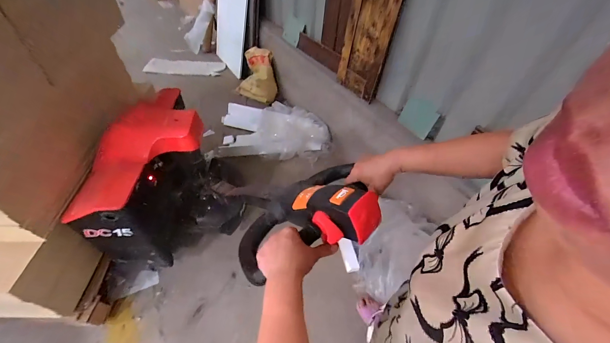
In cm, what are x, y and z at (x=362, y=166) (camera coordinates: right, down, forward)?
(10.9, -1.0, 49.9)

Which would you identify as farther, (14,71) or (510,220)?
(14,71)

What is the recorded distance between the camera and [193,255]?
4.443ft

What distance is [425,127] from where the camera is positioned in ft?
4.266

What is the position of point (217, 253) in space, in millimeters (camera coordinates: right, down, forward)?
(-462, 432, 1382)

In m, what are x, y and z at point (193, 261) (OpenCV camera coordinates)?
(-0.573, 0.462, 1.337)

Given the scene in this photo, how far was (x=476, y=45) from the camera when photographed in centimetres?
102.1

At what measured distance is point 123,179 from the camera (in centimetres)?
96.8

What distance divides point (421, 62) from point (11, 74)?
156.7 centimetres

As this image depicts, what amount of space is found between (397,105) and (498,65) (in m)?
0.515

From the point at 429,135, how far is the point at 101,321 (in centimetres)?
167.2

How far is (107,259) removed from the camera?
1.099 m

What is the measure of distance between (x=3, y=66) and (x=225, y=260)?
42.57 inches

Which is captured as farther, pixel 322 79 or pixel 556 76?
pixel 322 79

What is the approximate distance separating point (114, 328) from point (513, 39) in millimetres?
1937

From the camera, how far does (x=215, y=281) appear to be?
50.59 inches

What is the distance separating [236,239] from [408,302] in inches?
51.09

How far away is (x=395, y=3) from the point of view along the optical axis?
44.60 inches

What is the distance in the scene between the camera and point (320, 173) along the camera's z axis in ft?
2.145

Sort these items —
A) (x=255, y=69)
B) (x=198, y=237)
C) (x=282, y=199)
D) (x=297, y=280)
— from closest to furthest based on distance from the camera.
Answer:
(x=297, y=280)
(x=282, y=199)
(x=198, y=237)
(x=255, y=69)

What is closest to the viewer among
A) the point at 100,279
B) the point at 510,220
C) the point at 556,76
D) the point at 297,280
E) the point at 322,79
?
the point at 510,220

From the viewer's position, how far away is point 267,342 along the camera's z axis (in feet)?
0.943

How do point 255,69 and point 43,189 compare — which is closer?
point 43,189
